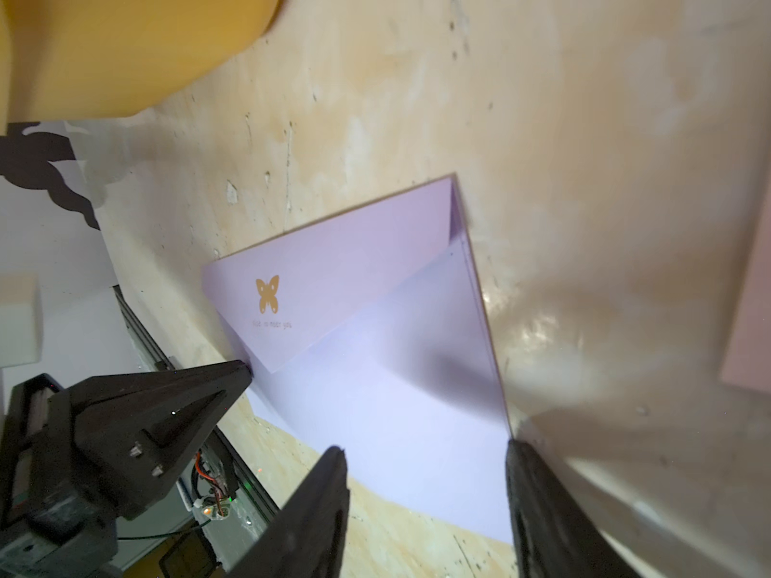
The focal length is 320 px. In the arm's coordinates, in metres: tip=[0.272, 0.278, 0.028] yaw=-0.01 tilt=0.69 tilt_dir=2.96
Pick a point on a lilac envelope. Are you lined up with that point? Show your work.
Lilac envelope: at (363, 335)
Where the gripper would land if it went straight down: (463, 425)
Offset right in the image: about -0.046 m
Offset up in the image: about 0.016 m
Image right, in the arm's axes = (cos(yaw), sin(yaw)) = (cos(-0.01), sin(-0.01)) = (1.000, -0.010)
Image up, in the arm's axes = (-sin(yaw), cos(yaw)) = (0.010, 1.000)
Move = offset right * image right + offset up * image up = -0.046 * (1.000, -0.010) + 0.016 * (0.010, 1.000) = (-0.046, 0.016) m
New position = tip + move = (0.272, 0.278) + (-0.046, 0.016) = (0.226, 0.294) m
Length of the move = sqrt((-0.046)^2 + 0.016^2) = 0.049 m
Lined up (within 0.02 m)? 0.049 >= 0.02, so no
